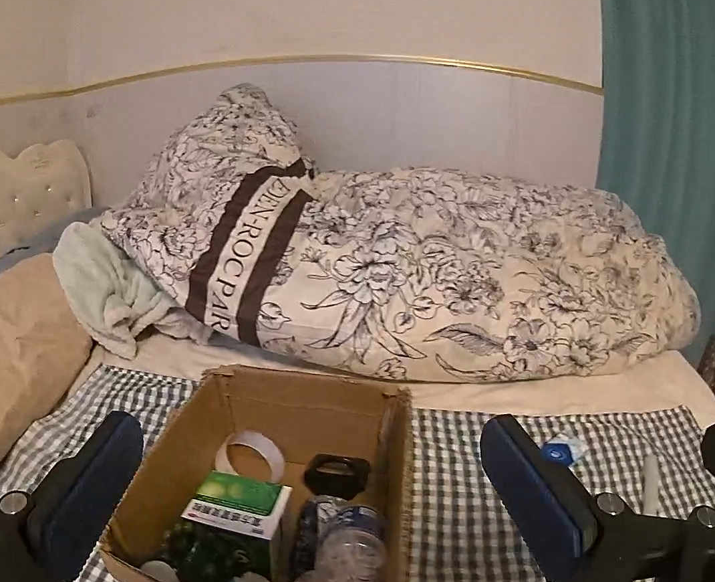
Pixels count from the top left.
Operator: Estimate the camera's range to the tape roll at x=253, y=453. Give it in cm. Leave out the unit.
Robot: 49.8
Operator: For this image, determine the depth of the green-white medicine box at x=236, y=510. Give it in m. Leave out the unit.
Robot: 0.340
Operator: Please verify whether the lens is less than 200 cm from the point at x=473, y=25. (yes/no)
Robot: Yes.
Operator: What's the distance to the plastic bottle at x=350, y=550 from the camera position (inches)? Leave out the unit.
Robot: 12.2
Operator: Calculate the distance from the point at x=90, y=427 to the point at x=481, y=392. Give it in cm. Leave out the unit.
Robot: 62.1
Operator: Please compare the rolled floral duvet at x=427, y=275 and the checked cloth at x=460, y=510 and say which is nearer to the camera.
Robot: checked cloth
